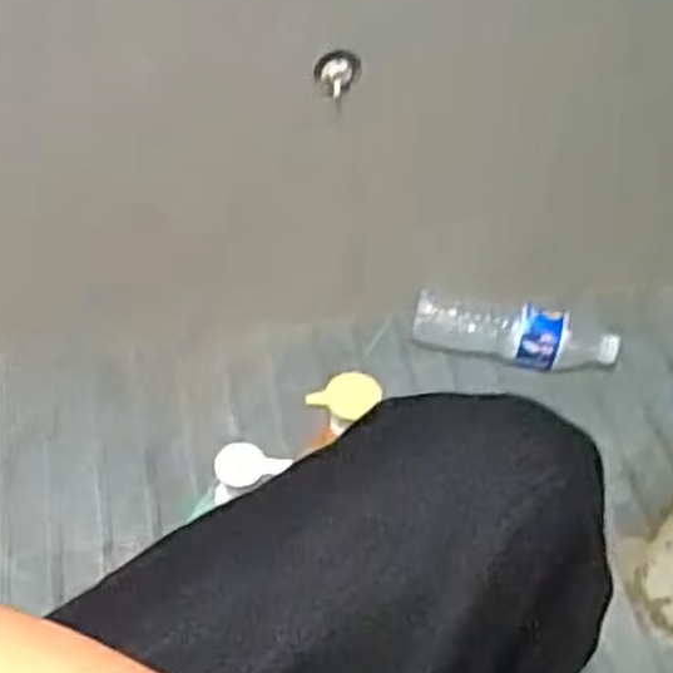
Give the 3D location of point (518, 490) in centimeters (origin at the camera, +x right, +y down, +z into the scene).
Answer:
(7.7, 6.6, 40.4)

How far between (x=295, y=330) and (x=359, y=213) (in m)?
0.194

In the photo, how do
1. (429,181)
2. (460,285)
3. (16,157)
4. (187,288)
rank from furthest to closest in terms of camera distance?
1. (460,285)
2. (187,288)
3. (429,181)
4. (16,157)

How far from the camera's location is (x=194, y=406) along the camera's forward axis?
989mm

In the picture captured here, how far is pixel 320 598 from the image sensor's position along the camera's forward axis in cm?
39.5

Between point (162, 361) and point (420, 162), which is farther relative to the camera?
point (162, 361)

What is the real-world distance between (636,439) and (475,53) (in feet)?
1.600

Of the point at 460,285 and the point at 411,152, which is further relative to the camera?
the point at 460,285

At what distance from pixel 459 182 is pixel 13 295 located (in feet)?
1.336

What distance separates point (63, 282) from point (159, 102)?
251 mm

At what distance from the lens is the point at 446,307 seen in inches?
40.05

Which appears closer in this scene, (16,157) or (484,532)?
(484,532)

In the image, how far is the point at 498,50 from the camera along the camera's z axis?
0.665 m

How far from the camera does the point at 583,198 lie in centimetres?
85.0

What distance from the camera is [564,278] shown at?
0.996 meters

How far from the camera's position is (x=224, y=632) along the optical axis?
0.396m

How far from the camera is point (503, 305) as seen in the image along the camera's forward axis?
40.45 inches

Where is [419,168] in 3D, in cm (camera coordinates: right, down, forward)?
(6.5, -13.2, 79.3)

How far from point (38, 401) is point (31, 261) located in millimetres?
191

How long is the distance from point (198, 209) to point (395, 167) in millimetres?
163

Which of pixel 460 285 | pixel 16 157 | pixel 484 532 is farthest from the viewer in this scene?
pixel 460 285

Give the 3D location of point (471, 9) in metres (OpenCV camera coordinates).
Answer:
(0.082, -0.197, 0.617)

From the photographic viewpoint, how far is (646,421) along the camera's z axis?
1.004 m
